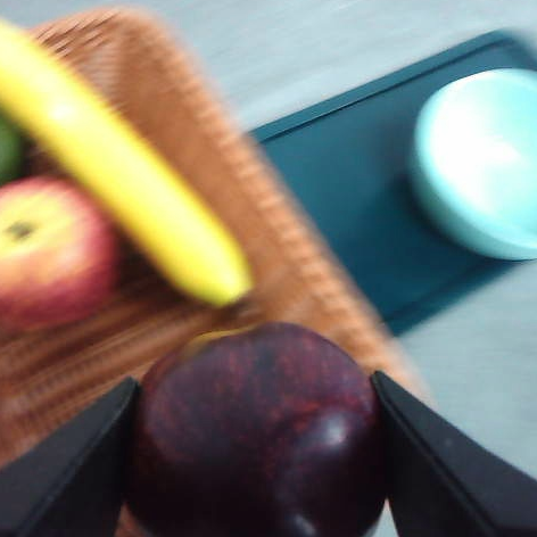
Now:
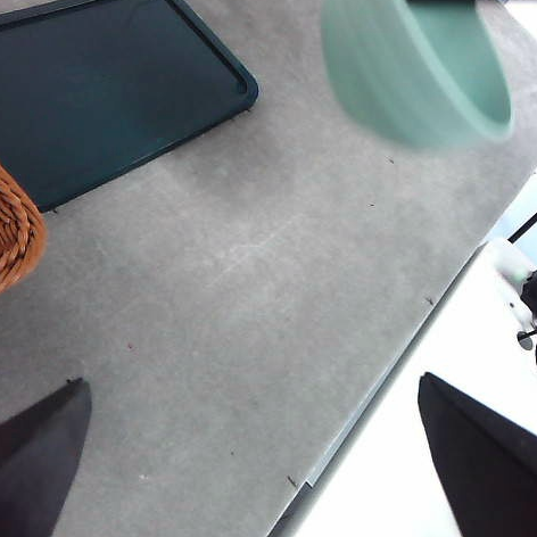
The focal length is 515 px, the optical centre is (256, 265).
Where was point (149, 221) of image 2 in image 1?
[506, 364]
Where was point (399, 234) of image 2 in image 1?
out of view
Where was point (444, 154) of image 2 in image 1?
out of view
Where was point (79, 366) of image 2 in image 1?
out of view
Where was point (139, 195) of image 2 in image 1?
[494, 326]
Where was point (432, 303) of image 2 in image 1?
out of view
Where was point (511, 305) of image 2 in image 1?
out of view
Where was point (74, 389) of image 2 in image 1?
on the gripper
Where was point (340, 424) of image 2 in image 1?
out of view
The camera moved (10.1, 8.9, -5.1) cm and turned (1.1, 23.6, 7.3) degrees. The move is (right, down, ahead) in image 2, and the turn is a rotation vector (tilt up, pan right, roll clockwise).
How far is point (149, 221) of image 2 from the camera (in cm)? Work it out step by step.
Match in image 1: (506, 364)
Lens distortion: small
Corrected for the turn = (506, 364) rotated by (-1.1, -23.6, -7.3) degrees = (287, 347)
Disparity in x = 287 - 149 = 138 px
Pixels from centre = 287 - 256 = 31 px
Depth = (focal length * move right - pixels from centre * move ahead) / disparity = (515 * 10.1 - 31 * (-5.1)) / 138 = (5201.5 - (-158.1)) / 138 = 5359.6 / 138 = 38.8 cm
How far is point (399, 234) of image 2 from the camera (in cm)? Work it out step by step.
Match in image 1: out of view, so can't triangulate
Depth by eye: about 50.4 cm
